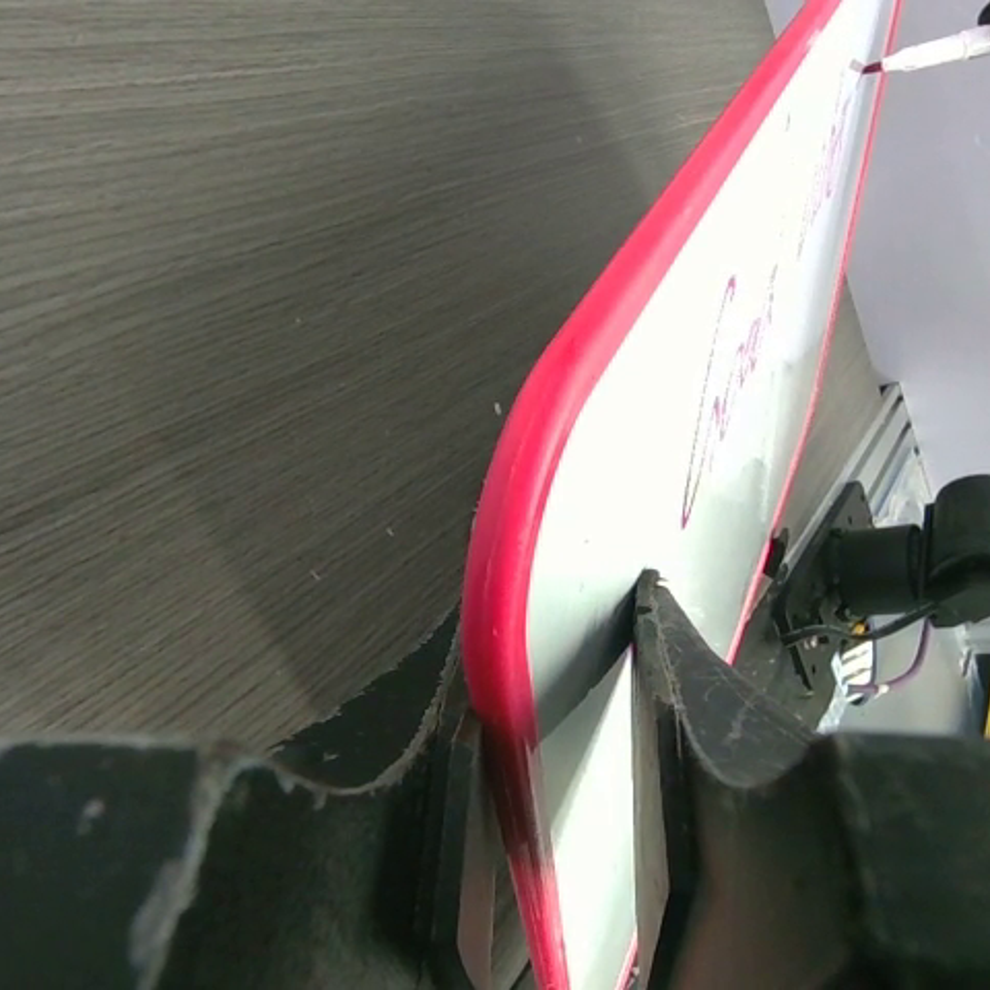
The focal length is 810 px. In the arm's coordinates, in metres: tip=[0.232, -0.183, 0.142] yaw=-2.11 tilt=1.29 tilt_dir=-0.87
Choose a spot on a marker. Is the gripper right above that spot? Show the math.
Marker: at (976, 42)
Going straight down, the gripper lands at: (214, 642)
Gap right in the image ≈ 0.161 m
Gap up in the image ≈ 0.213 m
Image right, in the arm's axes = (cos(yaw), sin(yaw)) = (cos(-2.11), sin(-2.11)) = (-0.513, -0.858)
Image up, in the arm's axes = (-sin(yaw), cos(yaw)) = (0.858, -0.513)
Move = gap right × image right + gap up × image up = 0.161 × (-0.513, -0.858) + 0.213 × (0.858, -0.513) = (0.100, -0.247) m
New position = tip + move = (0.232, -0.183) + (0.100, -0.247) = (0.332, -0.430) m
Distance to move = √(0.100² + (-0.247)²) = 0.266 m
Lined up (within 0.02 m)? 0.266 ≥ 0.02, so no
